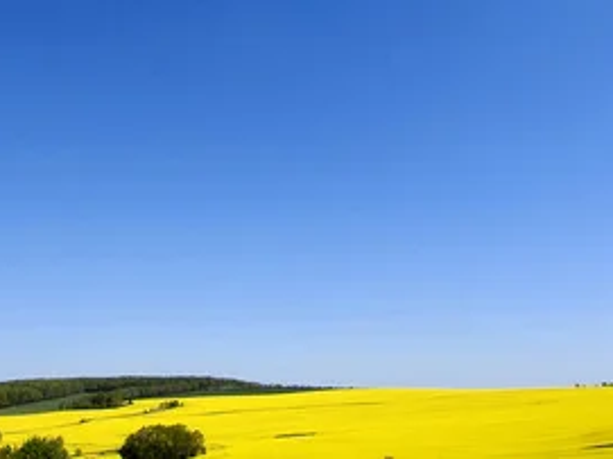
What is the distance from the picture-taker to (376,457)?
3068 inches

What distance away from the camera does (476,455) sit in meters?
73.6

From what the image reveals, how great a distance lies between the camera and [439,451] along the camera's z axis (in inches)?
3117

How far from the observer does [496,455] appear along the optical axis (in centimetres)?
7259
